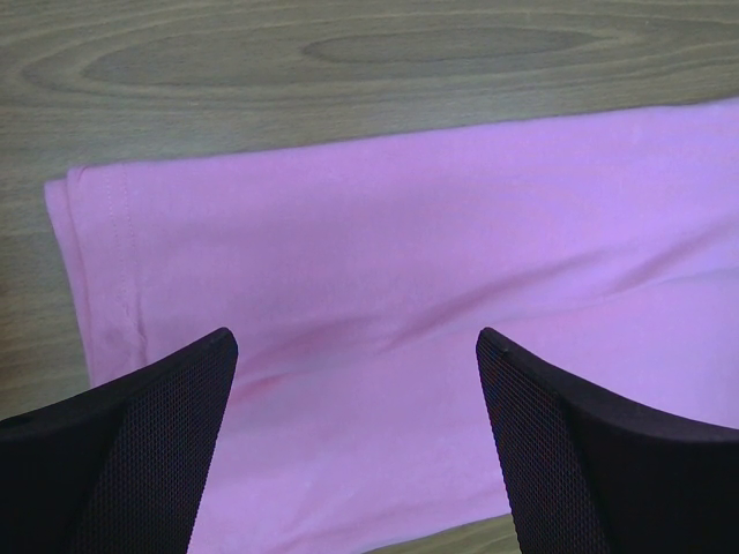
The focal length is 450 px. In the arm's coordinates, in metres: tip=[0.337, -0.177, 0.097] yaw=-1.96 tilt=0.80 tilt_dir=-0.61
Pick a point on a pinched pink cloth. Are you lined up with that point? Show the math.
Pinched pink cloth: at (355, 262)
Spot straight below the gripper: (324, 304)
Gap right in the picture ≈ 0.015 m
Gap up in the picture ≈ 0.021 m
Picture right, in the arm's axes = (cos(yaw), sin(yaw)) = (cos(-1.96), sin(-1.96)) = (-0.379, -0.925)
Picture up, in the arm's axes = (-sin(yaw), cos(yaw)) = (0.925, -0.379)
Move = gap right × picture right + gap up × picture up = 0.015 × (-0.379, -0.925) + 0.021 × (0.925, -0.379) = (0.014, -0.022) m
Target = tip + move = (0.337, -0.177) + (0.014, -0.022) = (0.351, -0.199) m
Distance to move = √(0.014² + (-0.022)²) = 0.026 m
Lined up (within 0.02 m)? 0.026 ≥ 0.02, so no
